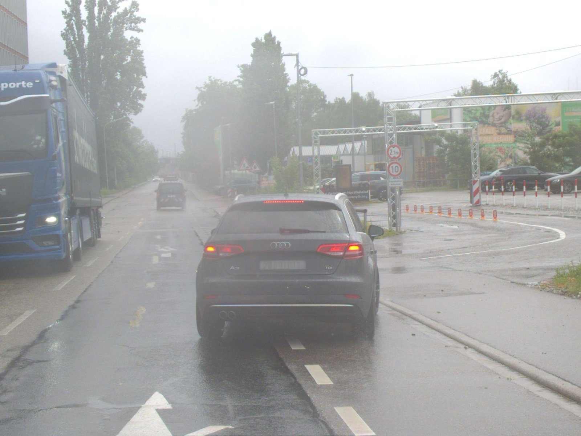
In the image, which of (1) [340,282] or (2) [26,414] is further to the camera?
(1) [340,282]

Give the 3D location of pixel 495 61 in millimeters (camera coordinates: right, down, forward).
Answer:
(2385, -1809, 14506)

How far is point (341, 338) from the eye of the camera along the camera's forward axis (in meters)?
11.5

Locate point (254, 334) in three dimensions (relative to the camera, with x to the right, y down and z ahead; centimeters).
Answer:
(-33, 106, 1136)

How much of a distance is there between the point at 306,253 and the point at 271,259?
1.24 ft

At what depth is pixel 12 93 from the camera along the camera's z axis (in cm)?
2250

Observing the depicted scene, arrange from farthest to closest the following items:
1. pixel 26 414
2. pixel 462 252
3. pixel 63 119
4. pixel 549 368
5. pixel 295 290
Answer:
pixel 462 252 > pixel 63 119 > pixel 295 290 > pixel 549 368 > pixel 26 414

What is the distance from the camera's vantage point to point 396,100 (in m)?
33.5

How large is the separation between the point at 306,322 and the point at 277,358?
47cm

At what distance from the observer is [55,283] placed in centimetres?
2001

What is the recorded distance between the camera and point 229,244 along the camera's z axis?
447 inches

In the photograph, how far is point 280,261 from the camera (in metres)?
11.4

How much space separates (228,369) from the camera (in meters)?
11.3

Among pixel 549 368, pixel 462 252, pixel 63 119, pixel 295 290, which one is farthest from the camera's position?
pixel 462 252

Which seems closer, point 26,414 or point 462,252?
point 26,414

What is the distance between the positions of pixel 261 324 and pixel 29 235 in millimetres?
11757

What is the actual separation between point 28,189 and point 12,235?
0.87 m

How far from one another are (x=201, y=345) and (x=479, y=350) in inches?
99.7

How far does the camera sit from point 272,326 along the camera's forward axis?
37.0 feet

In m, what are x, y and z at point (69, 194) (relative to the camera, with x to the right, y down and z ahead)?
(-4.04, -0.43, 22.63)

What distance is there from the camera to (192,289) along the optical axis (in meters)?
11.3

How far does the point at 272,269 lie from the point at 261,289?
0.90 feet

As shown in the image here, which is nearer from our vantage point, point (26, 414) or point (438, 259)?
point (26, 414)
